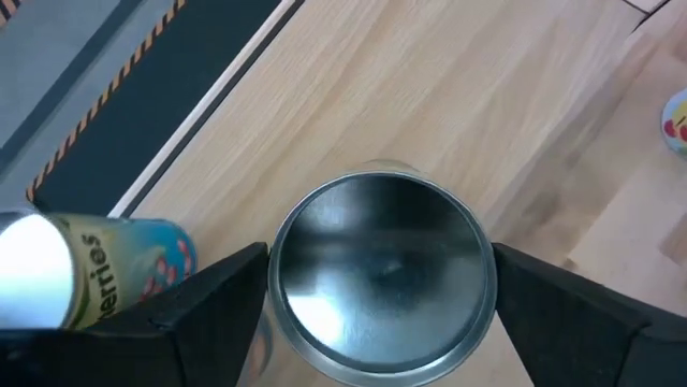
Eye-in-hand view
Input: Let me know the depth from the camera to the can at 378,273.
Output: 11.1 centimeters.
